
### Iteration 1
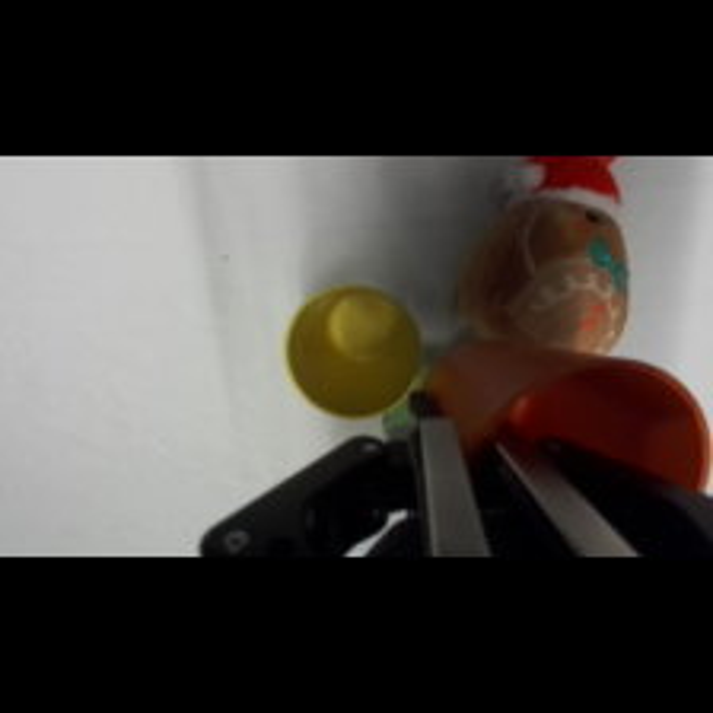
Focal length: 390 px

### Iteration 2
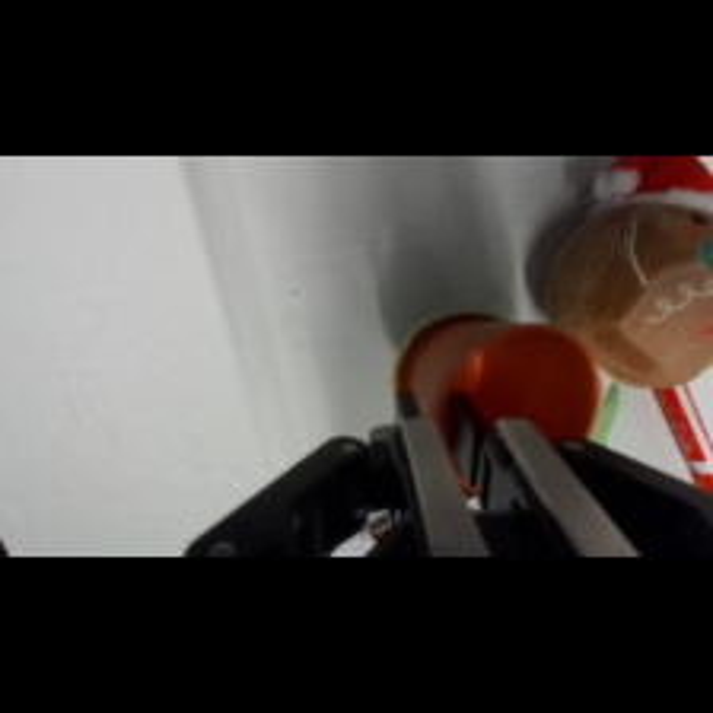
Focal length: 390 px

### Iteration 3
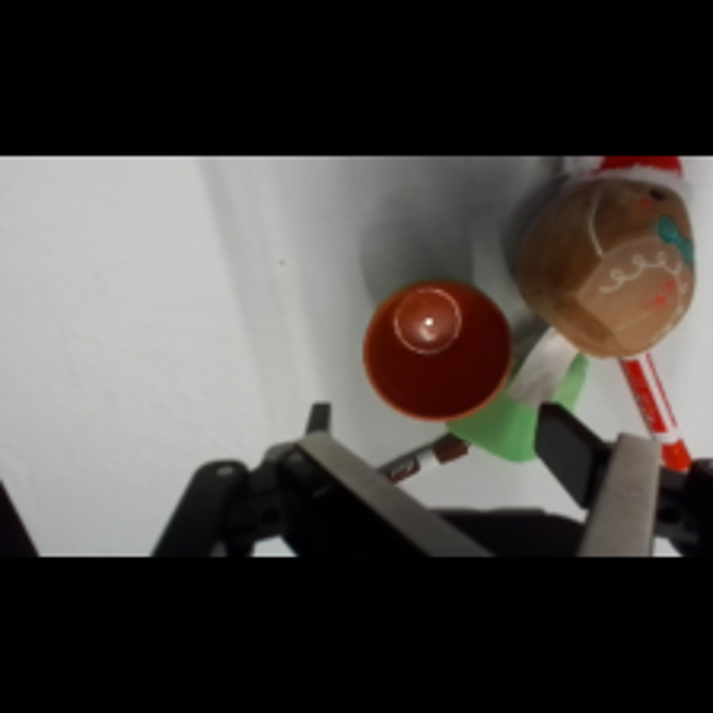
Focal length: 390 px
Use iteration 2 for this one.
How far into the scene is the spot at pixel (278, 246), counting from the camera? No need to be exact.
~28 centimeters.

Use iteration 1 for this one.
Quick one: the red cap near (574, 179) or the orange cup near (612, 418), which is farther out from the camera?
The red cap.

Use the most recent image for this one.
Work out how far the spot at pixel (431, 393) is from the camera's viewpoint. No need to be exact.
~25 centimeters.

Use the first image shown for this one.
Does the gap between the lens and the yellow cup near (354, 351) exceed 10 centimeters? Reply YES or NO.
YES.

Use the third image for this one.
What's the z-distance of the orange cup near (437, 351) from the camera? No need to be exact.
~29 centimeters.

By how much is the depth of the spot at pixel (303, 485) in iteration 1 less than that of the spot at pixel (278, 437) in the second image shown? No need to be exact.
22 centimeters.

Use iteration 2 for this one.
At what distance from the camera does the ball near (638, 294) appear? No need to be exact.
~19 centimeters.

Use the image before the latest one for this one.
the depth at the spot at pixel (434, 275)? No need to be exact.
~27 centimeters.

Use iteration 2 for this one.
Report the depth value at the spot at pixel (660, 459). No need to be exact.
~29 centimeters.

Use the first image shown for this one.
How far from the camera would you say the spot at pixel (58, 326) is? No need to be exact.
~31 centimeters.

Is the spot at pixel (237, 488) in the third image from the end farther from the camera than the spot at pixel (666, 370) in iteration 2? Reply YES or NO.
YES.

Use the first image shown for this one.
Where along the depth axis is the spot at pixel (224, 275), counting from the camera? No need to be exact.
~29 centimeters.

